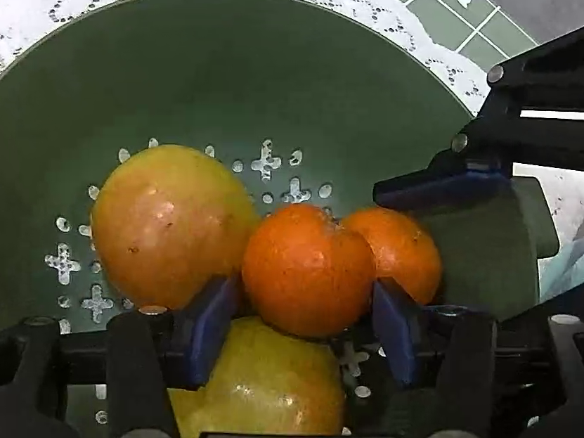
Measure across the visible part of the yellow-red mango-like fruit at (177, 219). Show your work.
Actual size ≈ 5.5 cm
Opposite edges: (101, 263), (241, 184)
Size in the image = sqrt((241 - 101)^2 + (263 - 184)^2) = 161 px
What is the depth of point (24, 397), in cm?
6.3
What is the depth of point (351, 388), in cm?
20.8
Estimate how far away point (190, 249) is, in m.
0.162
